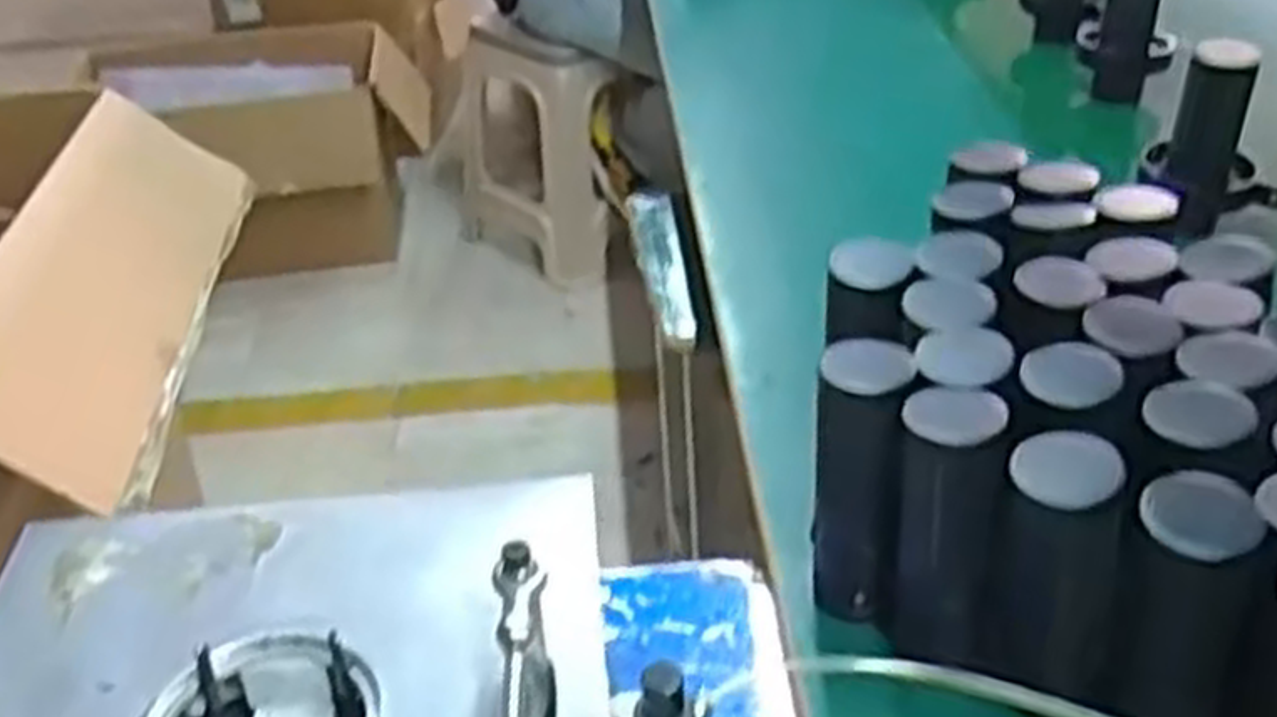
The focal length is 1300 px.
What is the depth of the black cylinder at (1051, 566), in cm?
67.4
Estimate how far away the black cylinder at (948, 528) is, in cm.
70.3
